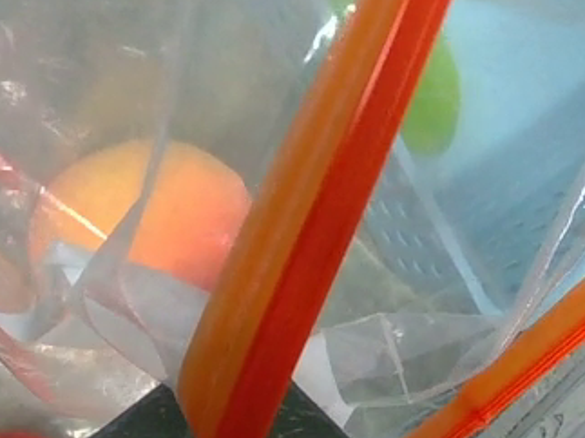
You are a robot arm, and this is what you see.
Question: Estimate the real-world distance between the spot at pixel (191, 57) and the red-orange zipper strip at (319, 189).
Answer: I get 25.1 cm.

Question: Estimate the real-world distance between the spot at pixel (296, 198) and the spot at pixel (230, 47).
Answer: I get 25.4 cm.

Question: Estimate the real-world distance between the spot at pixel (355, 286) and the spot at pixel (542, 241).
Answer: I get 10.8 cm.

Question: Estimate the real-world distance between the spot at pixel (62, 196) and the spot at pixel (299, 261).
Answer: I get 24.1 cm.

